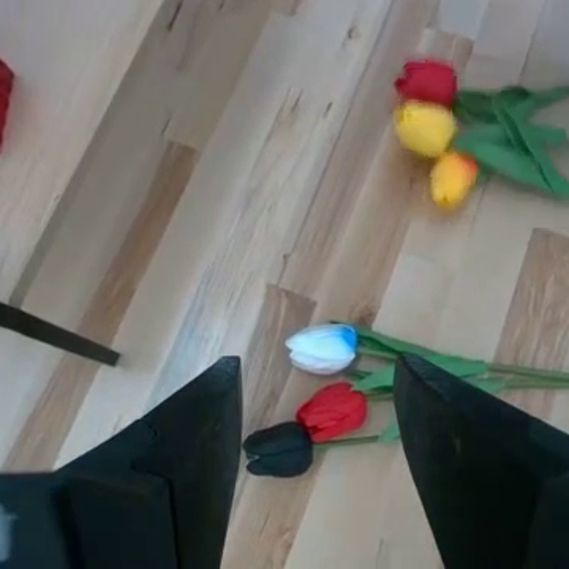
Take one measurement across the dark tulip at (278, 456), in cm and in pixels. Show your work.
Actual span ≈ 3.2 cm
Edges: (278, 425), (278, 476)
Span in the image = 476 − 425 = 51 px
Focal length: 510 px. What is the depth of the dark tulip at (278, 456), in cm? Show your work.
Depth = focal length × actual span / span in the image = 510 × 3.2 / 51 = 32.0 cm
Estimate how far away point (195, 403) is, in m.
0.08
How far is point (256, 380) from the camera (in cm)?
36.8
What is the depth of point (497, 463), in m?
0.07
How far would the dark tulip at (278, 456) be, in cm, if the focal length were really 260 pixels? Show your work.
Depth = focal length × actual span / span in the image = 260 × 3.2 / 51 = 16.3 cm
